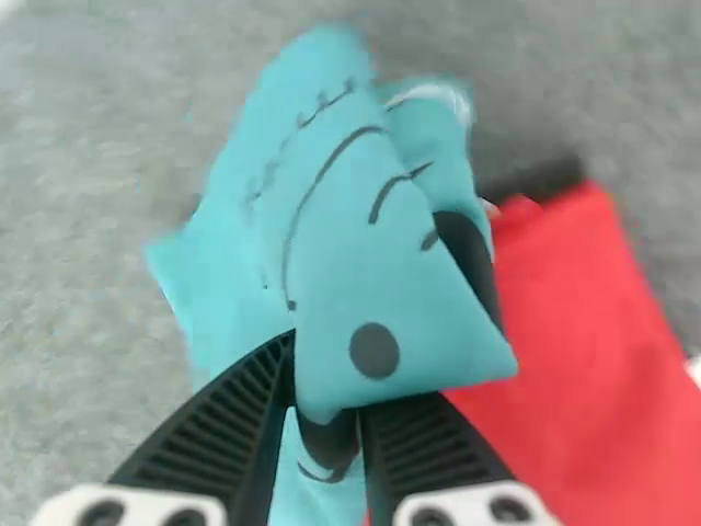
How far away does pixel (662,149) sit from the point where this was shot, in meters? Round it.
0.22
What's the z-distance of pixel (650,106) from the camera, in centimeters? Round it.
23
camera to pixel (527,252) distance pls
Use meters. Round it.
0.21
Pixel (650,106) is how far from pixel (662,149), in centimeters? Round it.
2
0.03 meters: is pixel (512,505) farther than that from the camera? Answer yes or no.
Yes.
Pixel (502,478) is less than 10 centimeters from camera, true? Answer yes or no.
Yes.
